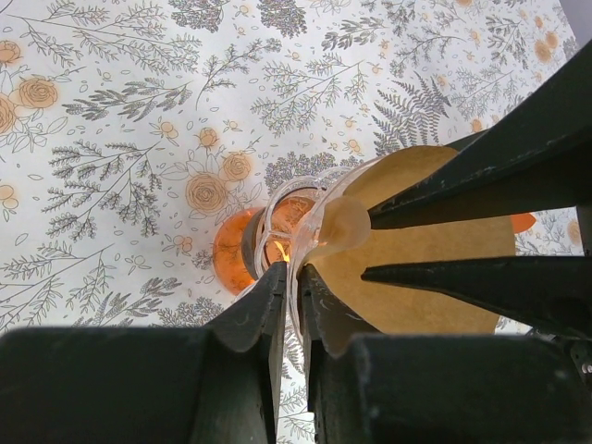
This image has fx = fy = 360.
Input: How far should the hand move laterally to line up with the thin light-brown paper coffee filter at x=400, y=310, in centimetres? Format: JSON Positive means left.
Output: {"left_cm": -4.6}
